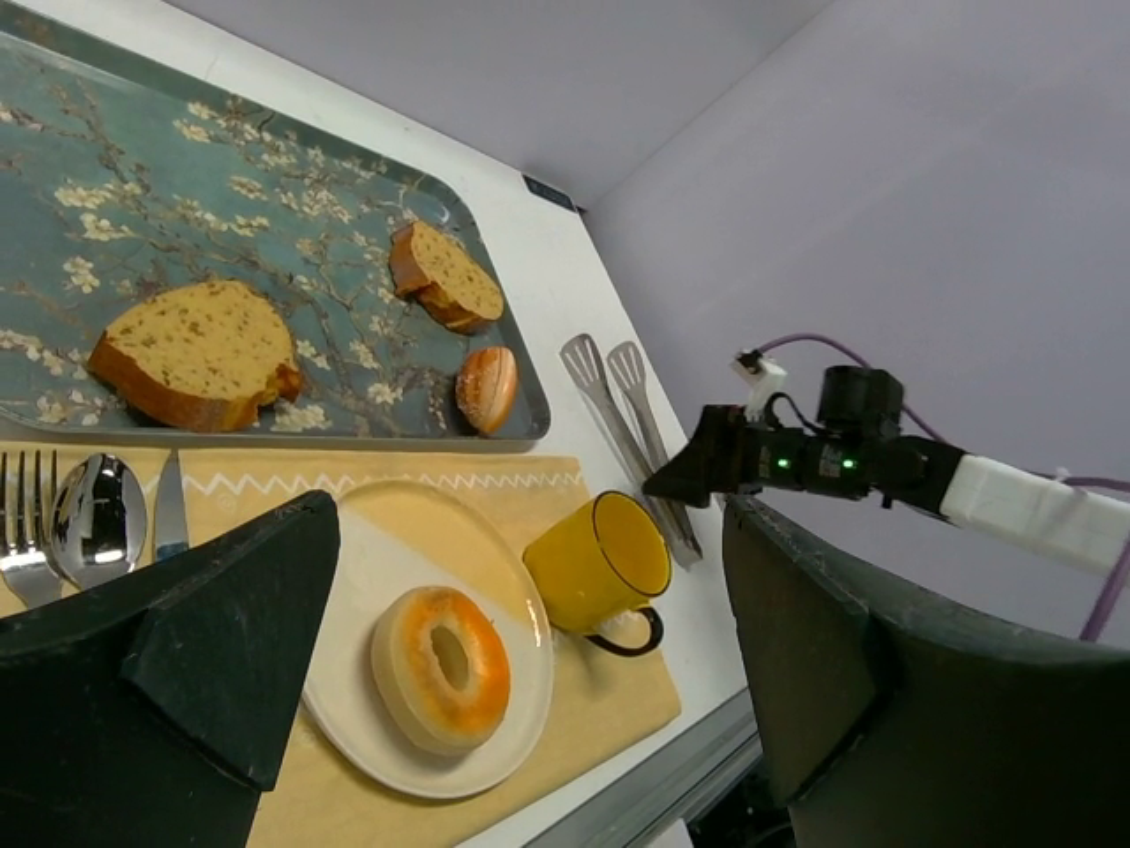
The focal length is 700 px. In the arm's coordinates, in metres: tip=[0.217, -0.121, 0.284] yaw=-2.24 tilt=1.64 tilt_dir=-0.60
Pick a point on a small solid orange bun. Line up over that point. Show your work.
Small solid orange bun: at (442, 666)
Where the gripper would land: (84, 788)
Error right in the image: about 0.147 m
Error up in the image: about 0.093 m
Image right, in the arm's axes = (cos(yaw), sin(yaw)) = (cos(-2.24), sin(-2.24)) = (-0.620, -0.784)
Image up, in the arm's axes = (-sin(yaw), cos(yaw)) = (0.784, -0.620)
Move = error right * image right + error up * image up = 0.147 * (-0.620, -0.784) + 0.093 * (0.784, -0.620) = (-0.018, -0.173) m
Goal = tip + move = (0.217, -0.121) + (-0.018, -0.173) = (0.199, -0.294) m
Length of the move = sqrt((-0.018)^2 + (-0.173)^2) = 0.174 m
Lined up before the move (within 0.02 m)? 0.174 >= 0.02, so no
